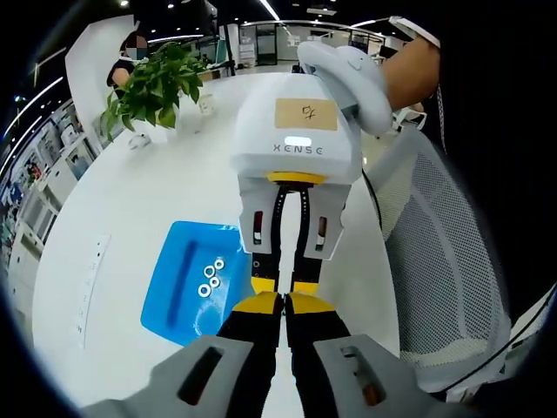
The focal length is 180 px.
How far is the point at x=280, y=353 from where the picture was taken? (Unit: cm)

~17.9 cm

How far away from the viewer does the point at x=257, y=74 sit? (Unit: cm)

~124.8 cm

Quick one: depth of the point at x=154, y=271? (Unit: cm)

~19.3 cm

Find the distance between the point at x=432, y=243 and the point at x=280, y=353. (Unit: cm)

~28.0 cm

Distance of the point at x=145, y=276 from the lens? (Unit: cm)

~23.7 cm

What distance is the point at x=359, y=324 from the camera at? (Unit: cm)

~19.8 cm

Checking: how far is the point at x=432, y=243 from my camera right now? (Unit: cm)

~22.1 cm

